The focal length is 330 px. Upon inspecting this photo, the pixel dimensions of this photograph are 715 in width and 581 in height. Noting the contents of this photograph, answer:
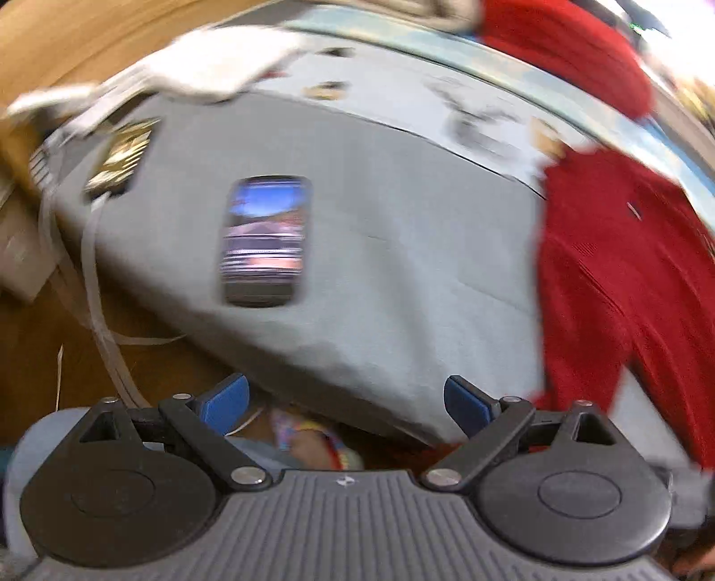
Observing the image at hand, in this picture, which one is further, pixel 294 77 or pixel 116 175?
pixel 294 77

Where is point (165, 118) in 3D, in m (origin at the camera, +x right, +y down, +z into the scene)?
(-0.311, -0.303, 0.431)

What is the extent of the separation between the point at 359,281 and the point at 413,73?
1.588ft

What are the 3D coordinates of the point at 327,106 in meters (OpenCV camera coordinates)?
(-0.037, -0.299, 0.453)

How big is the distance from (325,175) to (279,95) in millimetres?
217

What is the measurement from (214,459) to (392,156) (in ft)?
1.38

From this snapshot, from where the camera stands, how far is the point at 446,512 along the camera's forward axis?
0.162 feet

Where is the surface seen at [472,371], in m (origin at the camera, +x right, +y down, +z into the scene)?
(0.114, 0.067, 0.294)

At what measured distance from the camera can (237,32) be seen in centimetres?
49.5

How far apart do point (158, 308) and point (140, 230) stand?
0.10m

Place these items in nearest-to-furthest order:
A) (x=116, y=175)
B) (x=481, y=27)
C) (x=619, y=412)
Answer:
(x=619, y=412) < (x=116, y=175) < (x=481, y=27)

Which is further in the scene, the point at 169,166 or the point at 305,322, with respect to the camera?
the point at 169,166

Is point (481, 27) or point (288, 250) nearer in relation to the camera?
point (288, 250)

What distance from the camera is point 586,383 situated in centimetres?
28.2

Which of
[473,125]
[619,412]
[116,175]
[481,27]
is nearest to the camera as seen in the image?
[619,412]

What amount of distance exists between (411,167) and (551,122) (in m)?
0.40

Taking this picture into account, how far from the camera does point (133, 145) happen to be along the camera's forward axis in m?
0.40

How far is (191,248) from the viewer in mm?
329

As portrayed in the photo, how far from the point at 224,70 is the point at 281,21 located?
373 mm

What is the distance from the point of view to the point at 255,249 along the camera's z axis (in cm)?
32.6

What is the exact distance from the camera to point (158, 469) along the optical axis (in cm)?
5.5

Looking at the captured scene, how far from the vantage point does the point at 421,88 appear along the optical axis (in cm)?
50.7

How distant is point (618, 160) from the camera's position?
1.569ft
